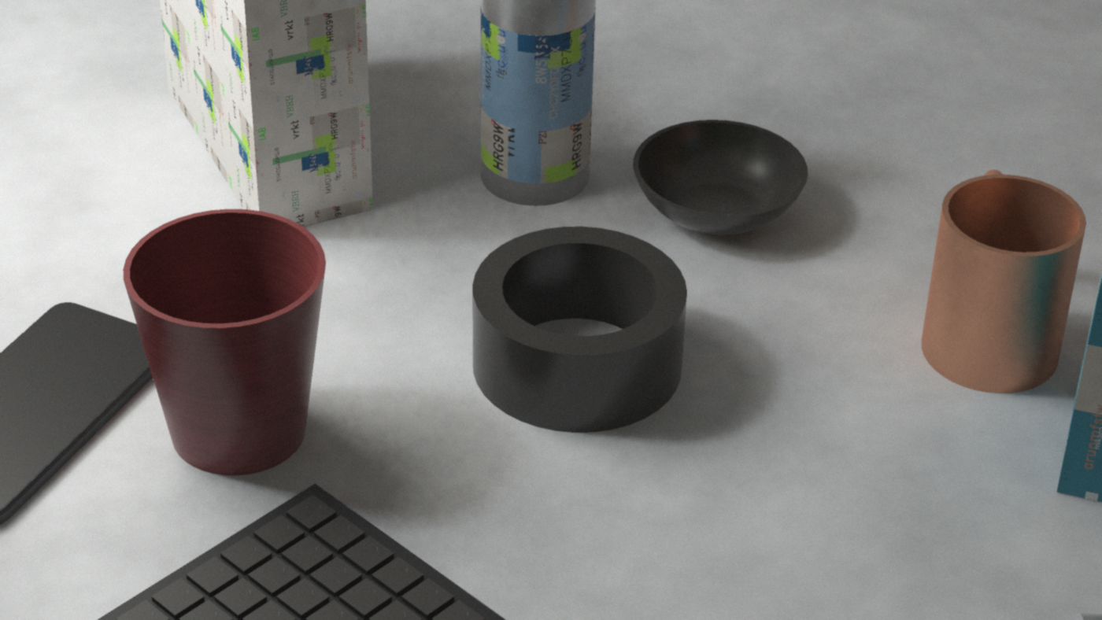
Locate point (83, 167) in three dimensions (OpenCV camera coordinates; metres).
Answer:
(-0.262, -0.080, 1.254)

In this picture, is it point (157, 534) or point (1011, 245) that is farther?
point (1011, 245)

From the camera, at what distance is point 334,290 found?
1168 millimetres

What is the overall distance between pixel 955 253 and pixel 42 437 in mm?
445

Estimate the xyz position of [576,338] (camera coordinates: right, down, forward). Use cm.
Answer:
(1.2, 1.4, 106.2)

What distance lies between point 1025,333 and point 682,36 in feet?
1.230

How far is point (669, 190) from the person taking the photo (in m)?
1.237

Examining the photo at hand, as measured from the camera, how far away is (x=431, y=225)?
1217 millimetres

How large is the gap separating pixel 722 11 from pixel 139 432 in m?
0.515

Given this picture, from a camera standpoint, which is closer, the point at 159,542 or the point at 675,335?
the point at 159,542

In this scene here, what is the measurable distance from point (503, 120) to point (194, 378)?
0.275 meters

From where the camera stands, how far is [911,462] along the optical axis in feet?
3.507

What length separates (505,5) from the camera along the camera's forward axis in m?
1.163

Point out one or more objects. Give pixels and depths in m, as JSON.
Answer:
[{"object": "mug", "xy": [1000, 293], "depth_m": 1.075}]

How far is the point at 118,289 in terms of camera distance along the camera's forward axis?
1.165m

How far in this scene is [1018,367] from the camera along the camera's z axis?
43.39 inches

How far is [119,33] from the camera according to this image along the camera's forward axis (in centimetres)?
137.2

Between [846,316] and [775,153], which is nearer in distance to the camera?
[846,316]
